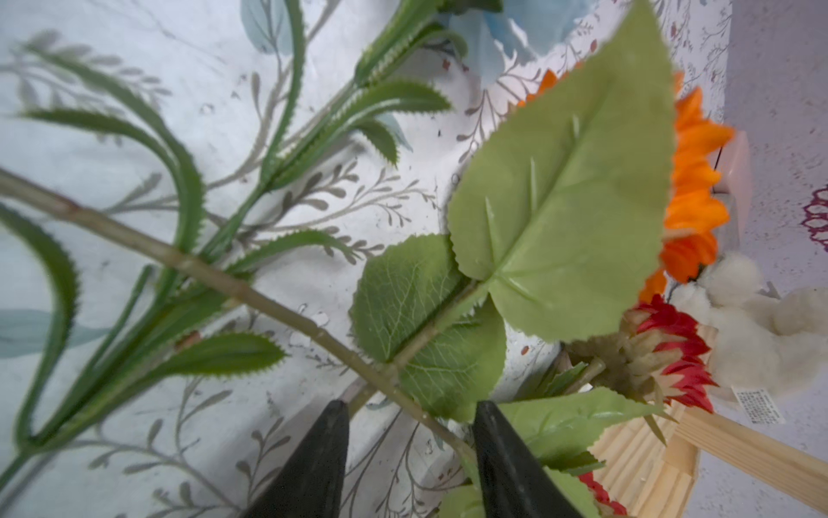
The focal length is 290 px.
(1) Tell me whether the green stem at (251, 295) is above or below the gripper axis in the wrist view, and how far. I need it in meters.
Solution: up 0.036 meters
(2) In which lateral direction, left or right, does the green stem at (251, 295) sit relative to the gripper?
Solution: left
(3) Distance the end effector must still advance to draw level with the green stem at (251, 295)? I need it in meters.
Solution: 0.014 meters
